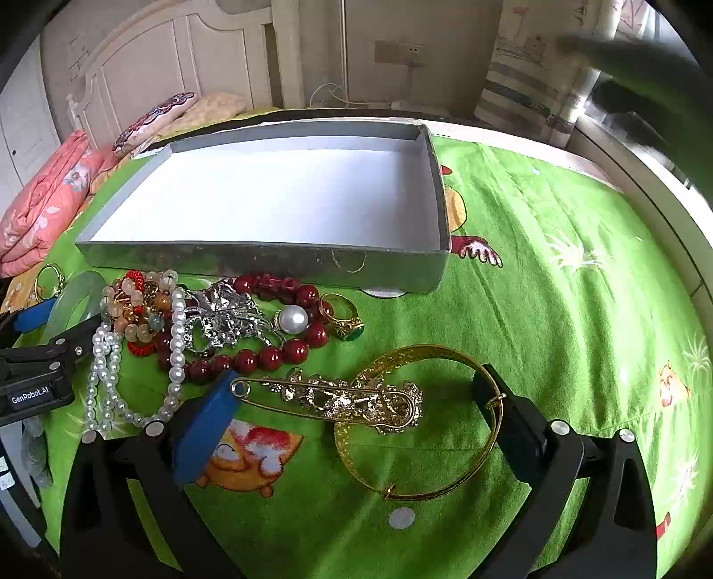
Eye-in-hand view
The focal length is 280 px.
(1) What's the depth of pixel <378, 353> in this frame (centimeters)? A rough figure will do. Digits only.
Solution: 12
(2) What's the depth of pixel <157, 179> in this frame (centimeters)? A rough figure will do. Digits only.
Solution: 23
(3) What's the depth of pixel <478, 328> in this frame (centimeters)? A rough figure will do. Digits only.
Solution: 13
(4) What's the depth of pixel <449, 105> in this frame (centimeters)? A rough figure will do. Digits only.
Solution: 79
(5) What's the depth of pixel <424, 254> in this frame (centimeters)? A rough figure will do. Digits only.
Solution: 12
